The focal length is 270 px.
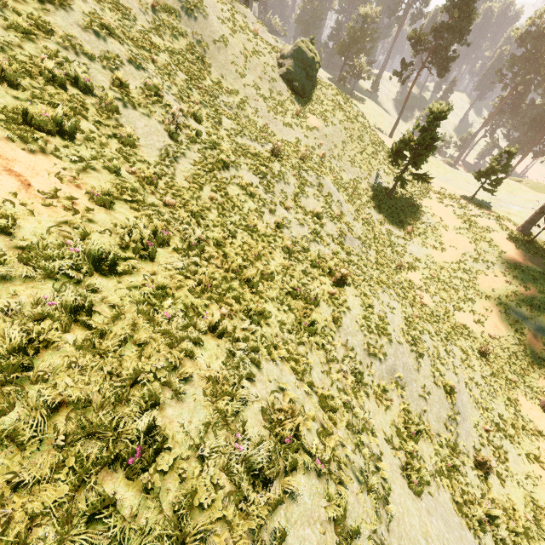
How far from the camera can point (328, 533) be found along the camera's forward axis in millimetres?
3594

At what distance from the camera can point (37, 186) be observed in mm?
4934

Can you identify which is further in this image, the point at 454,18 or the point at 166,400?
the point at 454,18

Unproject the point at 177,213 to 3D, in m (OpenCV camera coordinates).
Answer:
(-2.64, -1.64, 7.57)

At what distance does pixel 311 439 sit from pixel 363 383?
4.26 metres

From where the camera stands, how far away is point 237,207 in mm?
10281

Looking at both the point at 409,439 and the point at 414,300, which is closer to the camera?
the point at 409,439

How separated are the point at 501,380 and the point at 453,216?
16.5 m

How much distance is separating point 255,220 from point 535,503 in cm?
1565

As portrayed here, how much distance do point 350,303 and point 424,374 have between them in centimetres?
445

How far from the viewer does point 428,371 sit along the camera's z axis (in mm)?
11250

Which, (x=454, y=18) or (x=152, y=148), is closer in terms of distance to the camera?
(x=152, y=148)

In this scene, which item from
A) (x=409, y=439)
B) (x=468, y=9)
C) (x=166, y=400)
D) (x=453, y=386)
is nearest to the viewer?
(x=166, y=400)

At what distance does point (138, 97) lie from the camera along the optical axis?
9781 mm

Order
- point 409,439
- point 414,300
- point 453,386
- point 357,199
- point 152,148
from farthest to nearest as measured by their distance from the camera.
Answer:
point 357,199 → point 414,300 → point 453,386 → point 152,148 → point 409,439

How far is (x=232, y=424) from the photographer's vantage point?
3.54 m

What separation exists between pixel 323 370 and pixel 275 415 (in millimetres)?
3373

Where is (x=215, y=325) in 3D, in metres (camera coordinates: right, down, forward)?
(-1.03, 0.96, 4.93)

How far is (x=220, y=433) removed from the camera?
3375 millimetres

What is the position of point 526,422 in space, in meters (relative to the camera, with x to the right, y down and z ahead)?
(13.42, 7.94, 14.39)

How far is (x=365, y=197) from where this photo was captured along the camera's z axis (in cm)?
2611

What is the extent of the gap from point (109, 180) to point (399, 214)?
26.1 metres

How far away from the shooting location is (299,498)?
337cm
